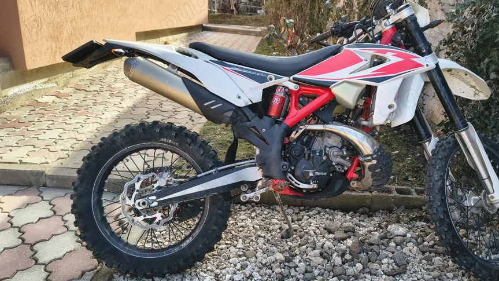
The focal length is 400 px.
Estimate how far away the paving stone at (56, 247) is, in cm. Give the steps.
Edge pixels: (33, 256), (77, 237)
Actual size ~ 21.2 cm
Apparent size = sqrt((77 - 33)**2 + (256 - 237)**2) = 48 px
Depth = focal length * actual size / apparent size = 400 * 21.2 / 48 = 176.7 cm
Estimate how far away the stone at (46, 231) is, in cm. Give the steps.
Edge pixels: (22, 237), (63, 222)
Actual size ~ 21.2 cm
Apparent size = sqrt((63 - 22)**2 + (237 - 222)**2) = 44 px
Depth = focal length * actual size / apparent size = 400 * 21.2 / 44 = 192.7 cm
